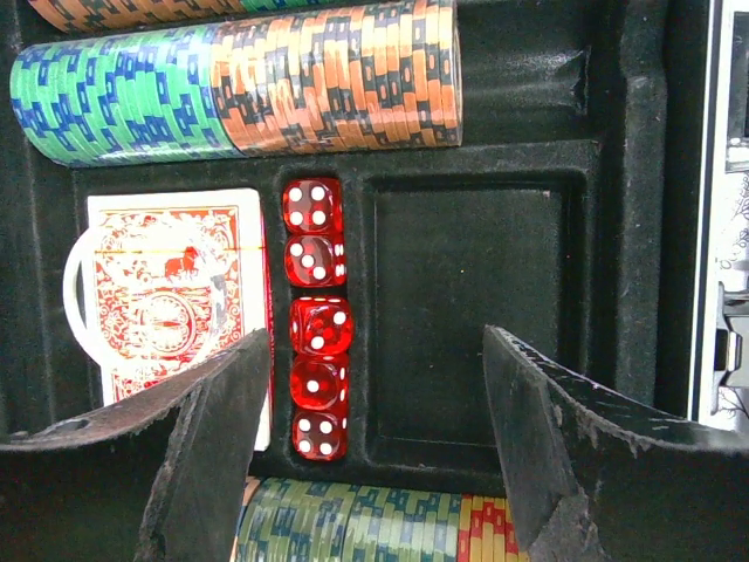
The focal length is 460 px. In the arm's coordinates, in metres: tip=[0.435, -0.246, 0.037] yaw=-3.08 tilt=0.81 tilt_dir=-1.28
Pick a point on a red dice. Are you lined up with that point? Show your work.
Red dice: pixel (318, 432)
Going straight down, the gripper lands at: (382, 337)
Gap right in the image: about -0.019 m
Gap up in the image: about -0.032 m
Image right, in the arm's axes = (cos(yaw), sin(yaw)) = (cos(-3.08), sin(-3.08)) = (-0.998, -0.062)
Image up, in the arm's axes = (-sin(yaw), cos(yaw)) = (0.062, -0.998)
Move = gap right * image right + gap up * image up = -0.019 * (-0.998, -0.062) + (-0.032) * (0.062, -0.998) = (0.017, 0.033) m
New position = tip + move = (0.435, -0.246) + (0.017, 0.033) = (0.452, -0.213) m
Distance to move = sqrt(0.017^2 + 0.033^2) = 0.037 m
Lined up (within 0.02 m)? 0.037 >= 0.02, so no
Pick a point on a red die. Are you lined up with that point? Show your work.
Red die: pixel (321, 322)
Going straight down, the gripper lands at: (382, 337)
Gap right in the image: about -0.018 m
Gap up in the image: about 0.006 m
Image right, in the arm's axes = (cos(yaw), sin(yaw)) = (cos(-3.08), sin(-3.08)) = (-0.998, -0.062)
Image up, in the arm's axes = (-sin(yaw), cos(yaw)) = (0.062, -0.998)
Move = gap right * image right + gap up * image up = -0.018 * (-0.998, -0.062) + 0.006 * (0.062, -0.998) = (0.018, -0.005) m
New position = tip + move = (0.435, -0.246) + (0.018, -0.005) = (0.453, -0.251) m
Distance to move = sqrt(0.018^2 + (-0.005)^2) = 0.019 m
Lined up (within 0.02 m)? 0.019 < 0.02, so yes
